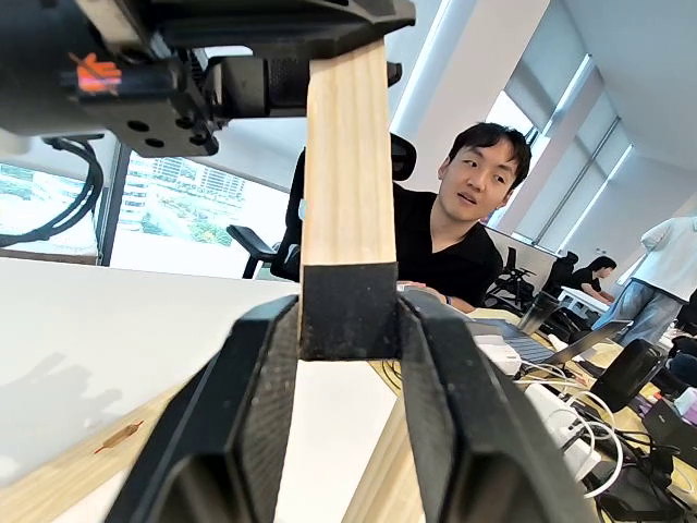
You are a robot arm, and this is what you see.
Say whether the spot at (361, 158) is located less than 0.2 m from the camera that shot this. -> yep
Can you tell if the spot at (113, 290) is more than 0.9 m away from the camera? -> nope
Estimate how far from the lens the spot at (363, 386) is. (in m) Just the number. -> 0.518
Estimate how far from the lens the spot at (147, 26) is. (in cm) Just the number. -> 10.7
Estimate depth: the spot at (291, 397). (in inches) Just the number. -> 3.3
